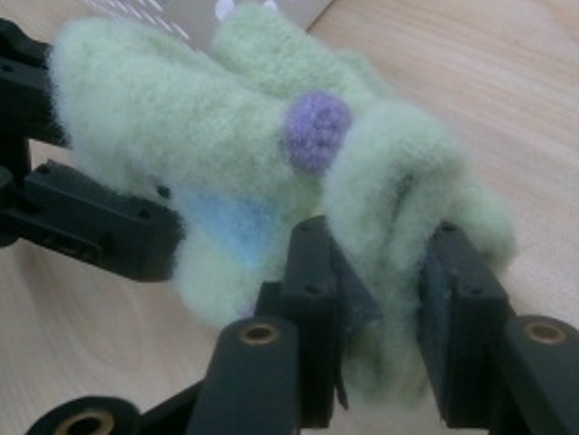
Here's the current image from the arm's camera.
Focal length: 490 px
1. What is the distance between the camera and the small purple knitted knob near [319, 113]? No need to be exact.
Maybe 9 centimeters.
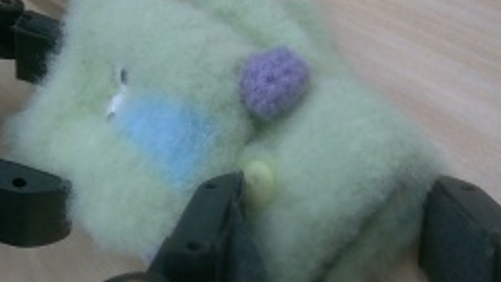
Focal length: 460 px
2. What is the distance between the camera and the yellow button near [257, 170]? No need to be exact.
Maybe 9 centimeters.
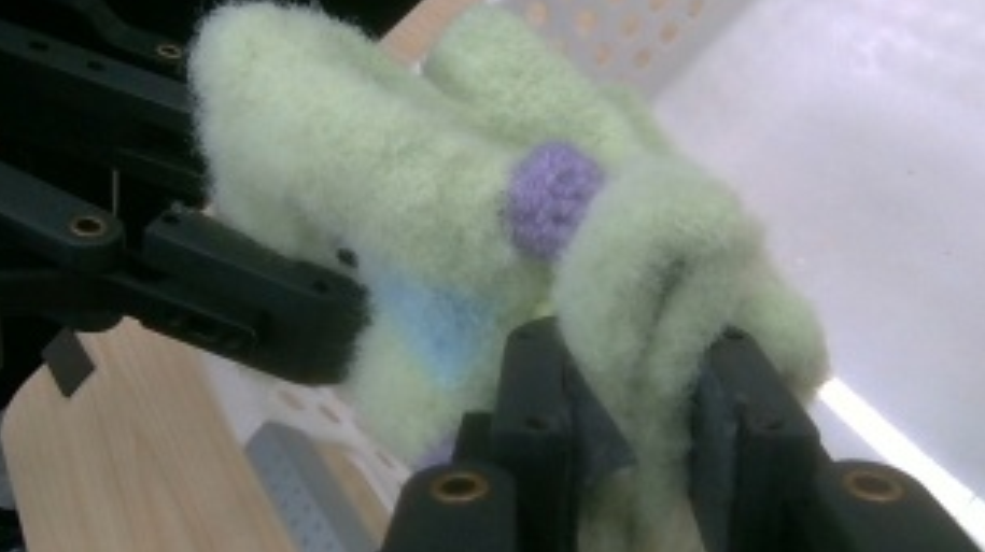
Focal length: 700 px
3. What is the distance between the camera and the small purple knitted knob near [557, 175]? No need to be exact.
Maybe 9 centimeters.
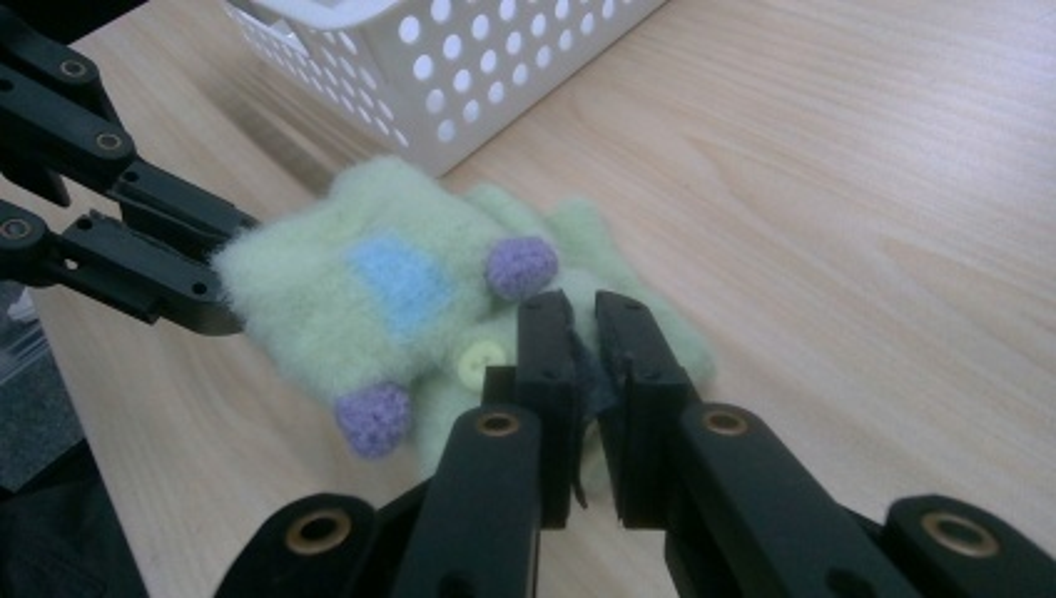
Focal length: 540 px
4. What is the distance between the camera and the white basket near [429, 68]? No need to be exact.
Maybe 21 centimeters.
